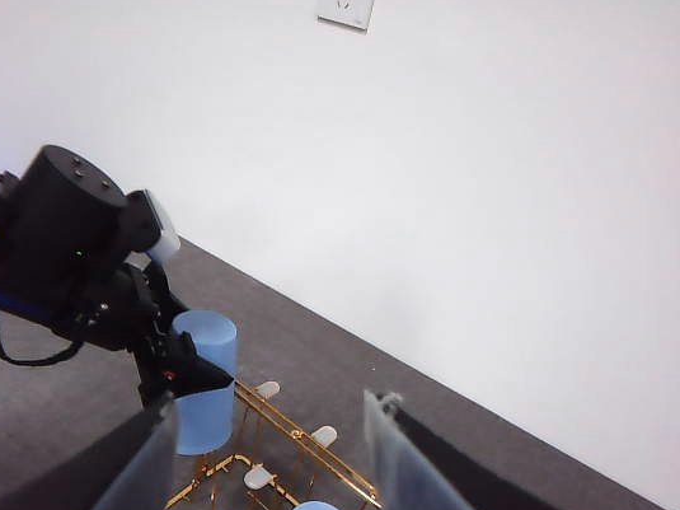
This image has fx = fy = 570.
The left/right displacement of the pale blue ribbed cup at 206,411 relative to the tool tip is 6.4 centimetres to the left.
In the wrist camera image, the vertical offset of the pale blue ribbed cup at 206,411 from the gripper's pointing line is 19.2 centimetres down.
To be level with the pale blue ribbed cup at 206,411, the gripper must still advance 30.2 centimetres.
